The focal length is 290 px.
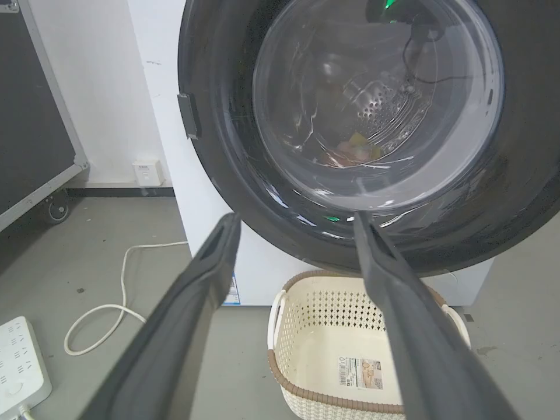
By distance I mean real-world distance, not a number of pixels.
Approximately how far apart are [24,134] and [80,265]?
0.43 m

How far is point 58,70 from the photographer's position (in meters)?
0.95

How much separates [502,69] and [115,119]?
44.14 inches

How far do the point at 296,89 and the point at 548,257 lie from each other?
859mm

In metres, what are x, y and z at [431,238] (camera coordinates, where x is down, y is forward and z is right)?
(0.046, 0.430, 0.237)

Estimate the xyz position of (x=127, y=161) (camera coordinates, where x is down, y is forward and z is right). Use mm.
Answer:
(-186, 1120, -581)

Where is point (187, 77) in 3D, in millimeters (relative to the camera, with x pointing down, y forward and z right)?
(-173, 376, -121)

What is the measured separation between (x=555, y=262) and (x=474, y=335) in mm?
395

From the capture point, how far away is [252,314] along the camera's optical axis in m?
0.67

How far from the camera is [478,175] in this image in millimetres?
395

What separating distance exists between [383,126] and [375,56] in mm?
105

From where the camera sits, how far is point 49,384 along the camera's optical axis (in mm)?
567

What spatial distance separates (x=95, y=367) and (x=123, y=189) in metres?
0.76

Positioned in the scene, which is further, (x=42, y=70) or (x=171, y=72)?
(x=42, y=70)

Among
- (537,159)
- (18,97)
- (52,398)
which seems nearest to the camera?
(537,159)

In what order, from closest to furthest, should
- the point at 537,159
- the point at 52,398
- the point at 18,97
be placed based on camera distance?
the point at 537,159, the point at 52,398, the point at 18,97

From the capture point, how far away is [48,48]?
2.983 ft

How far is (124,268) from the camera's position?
0.84m

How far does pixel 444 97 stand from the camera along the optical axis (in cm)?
40.1

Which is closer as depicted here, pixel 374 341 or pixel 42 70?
pixel 374 341

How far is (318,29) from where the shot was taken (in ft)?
1.23

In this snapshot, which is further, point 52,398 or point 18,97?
point 18,97

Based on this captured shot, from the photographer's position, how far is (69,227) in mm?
1047
